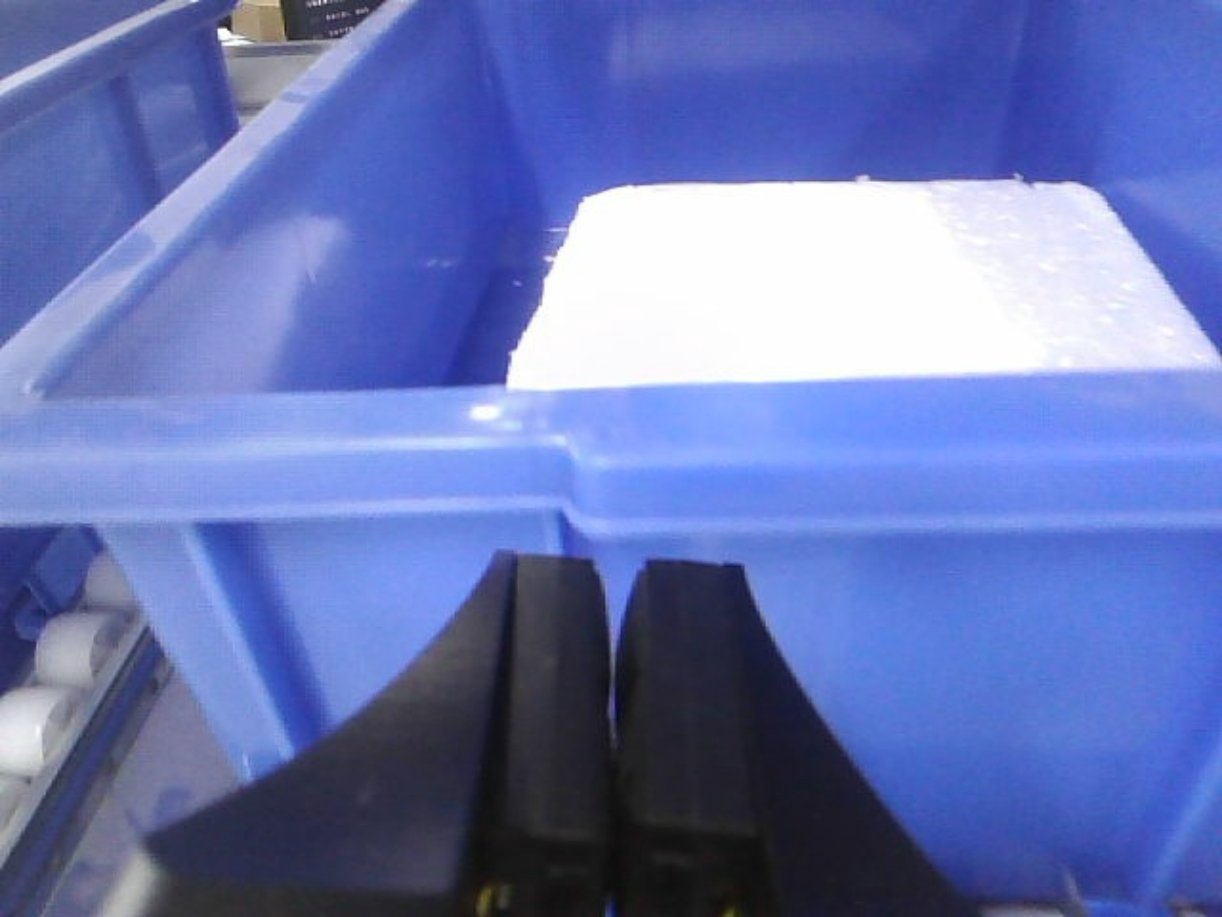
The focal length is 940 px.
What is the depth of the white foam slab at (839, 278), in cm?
37.9
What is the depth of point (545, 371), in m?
0.331
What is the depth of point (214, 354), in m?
0.245
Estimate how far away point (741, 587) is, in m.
0.112
